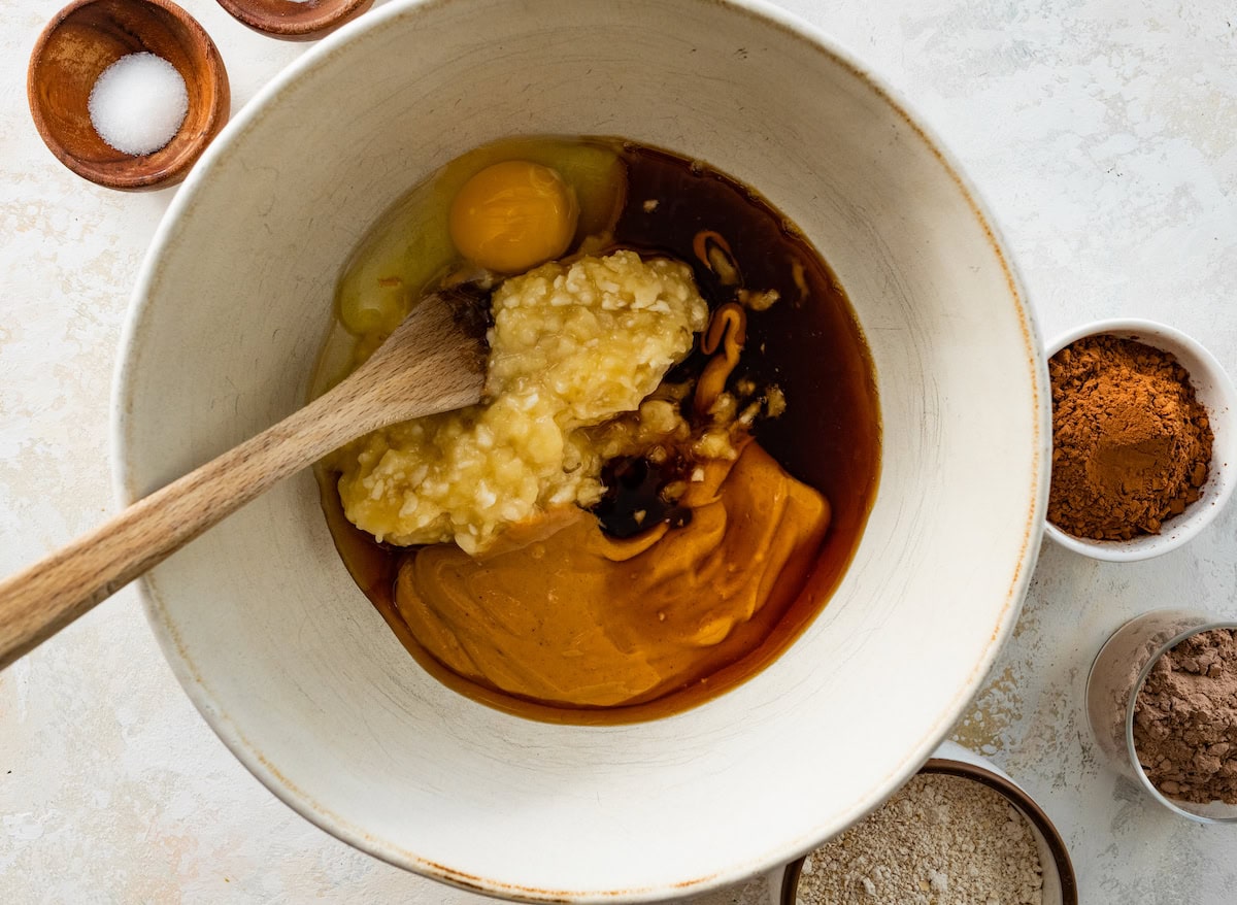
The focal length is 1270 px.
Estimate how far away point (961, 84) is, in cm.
40.2
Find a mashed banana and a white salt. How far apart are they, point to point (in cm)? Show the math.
Mashed banana: at (531, 403), depth ≈ 35.8 cm
White salt: at (138, 103), depth ≈ 40.2 cm
Gap in the image plane ≈ 16.0 cm
Depth gap = 40.2 − 35.8 = 4.4 cm
Distance = √(gap in the image plane² + depth gap²) = √(16.0² + 4.4²) = 16.6 cm
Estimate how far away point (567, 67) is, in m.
0.35
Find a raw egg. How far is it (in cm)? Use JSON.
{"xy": [513, 216], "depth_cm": 37.2}
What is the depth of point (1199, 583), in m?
0.41
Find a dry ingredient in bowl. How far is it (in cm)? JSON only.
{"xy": [1122, 439], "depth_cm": 38.5}
